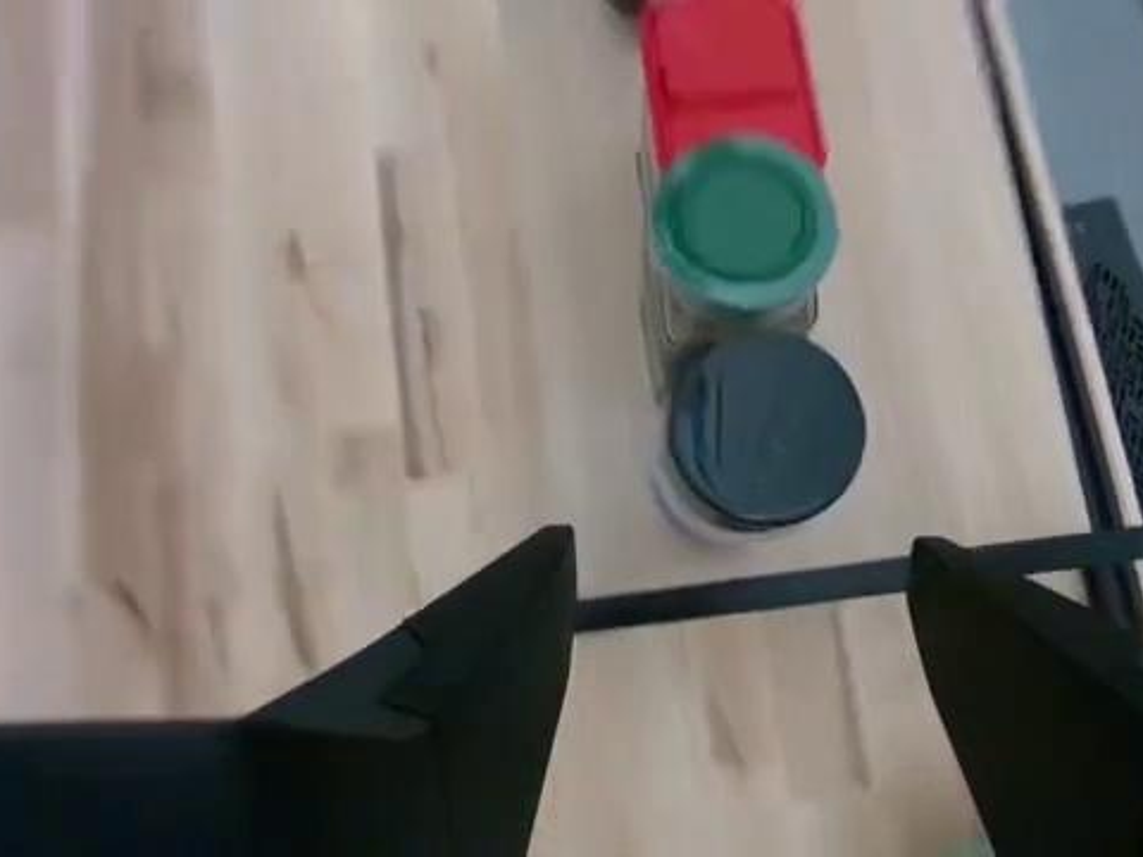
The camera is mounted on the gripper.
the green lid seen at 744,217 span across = 4.3 centimeters
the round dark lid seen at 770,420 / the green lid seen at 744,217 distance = 5.0 centimeters
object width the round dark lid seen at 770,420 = 4.4 centimeters
